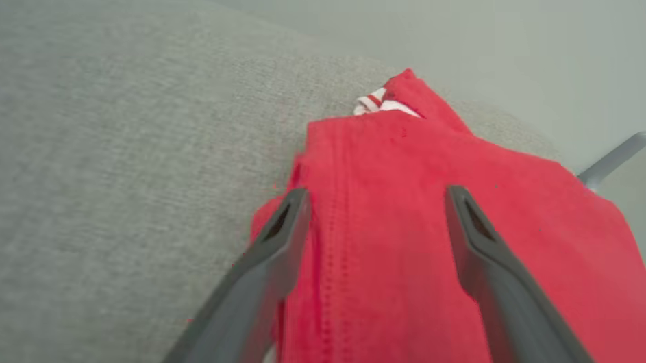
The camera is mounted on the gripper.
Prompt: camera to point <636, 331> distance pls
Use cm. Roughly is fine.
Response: About 12 cm.

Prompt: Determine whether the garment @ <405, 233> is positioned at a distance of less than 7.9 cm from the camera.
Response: no

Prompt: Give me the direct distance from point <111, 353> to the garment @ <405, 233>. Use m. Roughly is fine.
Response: The distance is about 0.09 m.

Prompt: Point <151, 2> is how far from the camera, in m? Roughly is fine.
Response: Depth: 0.21 m.

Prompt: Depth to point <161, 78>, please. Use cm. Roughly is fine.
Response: Estimated at 17 cm.

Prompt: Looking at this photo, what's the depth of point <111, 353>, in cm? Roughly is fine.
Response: It's about 10 cm away.

